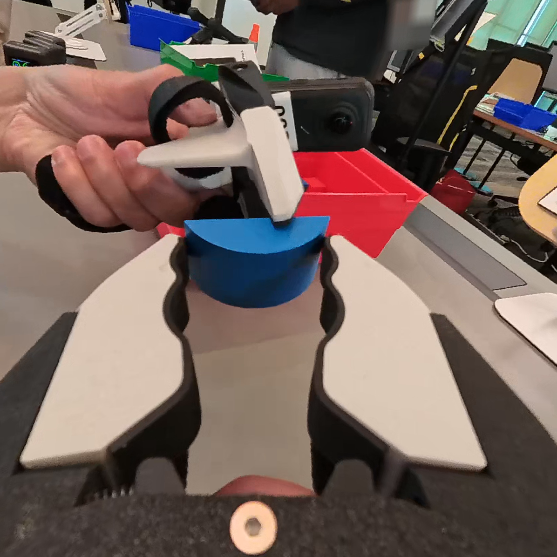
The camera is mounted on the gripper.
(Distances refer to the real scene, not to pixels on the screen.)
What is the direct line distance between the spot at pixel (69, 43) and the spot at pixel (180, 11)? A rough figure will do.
The distance is about 38 inches.
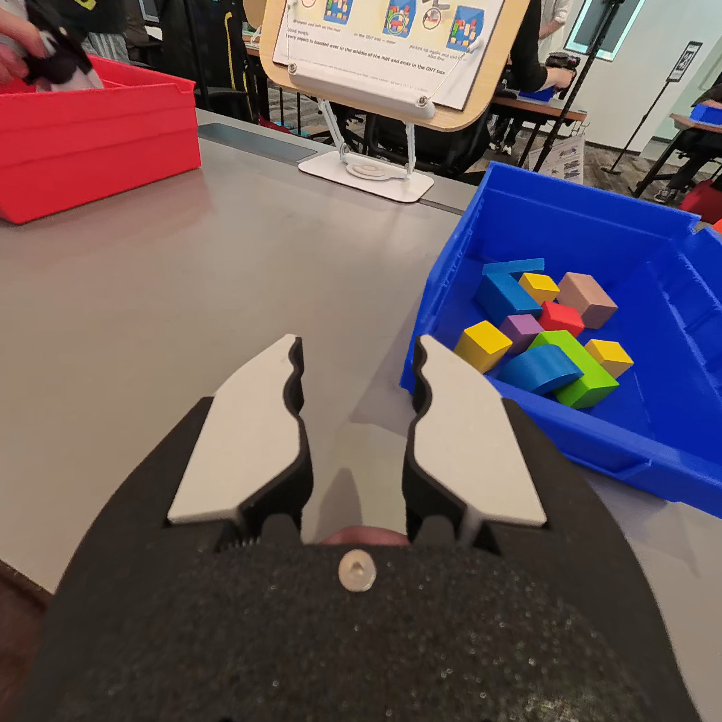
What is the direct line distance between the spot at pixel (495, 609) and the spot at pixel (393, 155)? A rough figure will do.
The distance is about 78 inches.
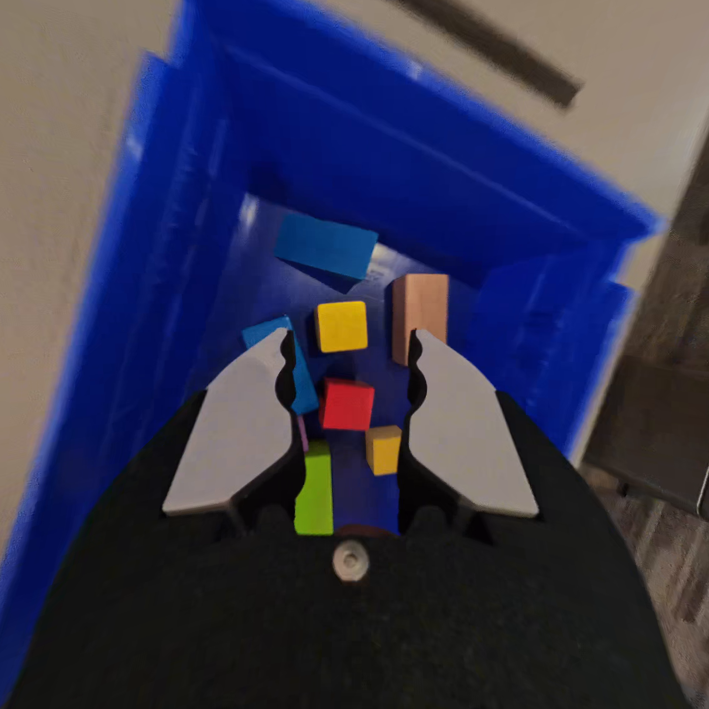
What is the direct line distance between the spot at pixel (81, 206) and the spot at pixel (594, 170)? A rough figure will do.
The distance is about 15 inches.
